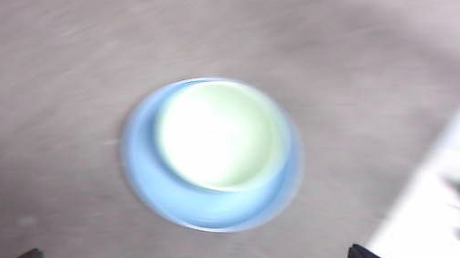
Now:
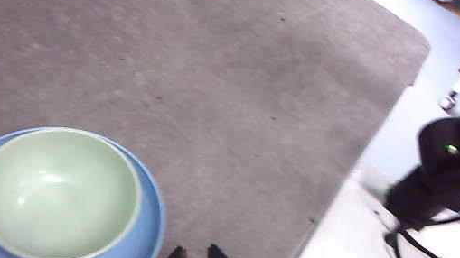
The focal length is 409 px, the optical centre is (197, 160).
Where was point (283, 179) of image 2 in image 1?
[351, 172]
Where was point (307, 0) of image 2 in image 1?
out of view
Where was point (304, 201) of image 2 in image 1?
[372, 196]
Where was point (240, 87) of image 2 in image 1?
[309, 70]
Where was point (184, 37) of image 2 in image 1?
[250, 16]
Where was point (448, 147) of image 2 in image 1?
out of view
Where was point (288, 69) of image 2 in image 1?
[362, 43]
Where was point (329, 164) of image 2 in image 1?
[402, 153]
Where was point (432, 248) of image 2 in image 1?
out of view
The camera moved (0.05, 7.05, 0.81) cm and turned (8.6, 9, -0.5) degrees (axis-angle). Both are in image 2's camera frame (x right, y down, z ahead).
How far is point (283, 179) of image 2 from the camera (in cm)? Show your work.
Match in image 1: (351, 172)
Lens distortion: small
With the camera's turn undone = (351, 172) rotated by (-8.6, -9, 0.5) degrees = (283, 233)
Shift in y = 233 − 179 = 54 px
Pixels from centre = 233 − 160 = 73 px
Depth = (focal length × move down − pixels from centre × move ahead) / shift = (409 × 7.05 − 73 × 0.81) / 54 = (2883.45 − 59.13) / 54 = 2824.32 / 54 = 52.3 cm
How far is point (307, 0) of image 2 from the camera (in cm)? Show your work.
Match in image 1: out of view, so can't triangulate
Depth by eye ≈ 82.5 cm
